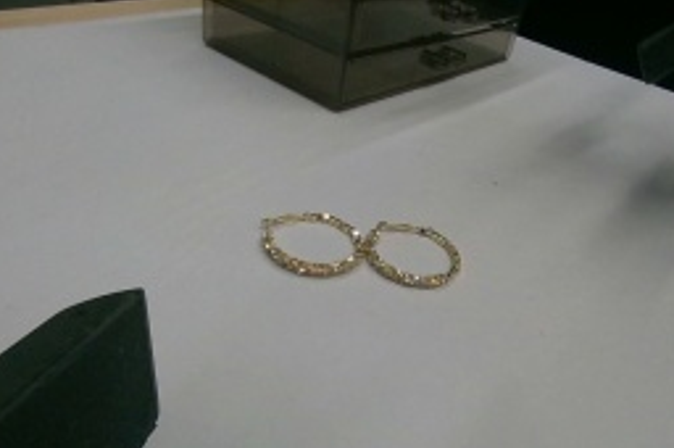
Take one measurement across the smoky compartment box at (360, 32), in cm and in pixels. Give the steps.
Physical span ≈ 25.2 cm
Opposite edges: (204, 32), (514, 32)
Apparent span = 514 − 204 = 310 px
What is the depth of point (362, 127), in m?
0.35
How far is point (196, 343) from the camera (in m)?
0.20
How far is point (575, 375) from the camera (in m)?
0.22
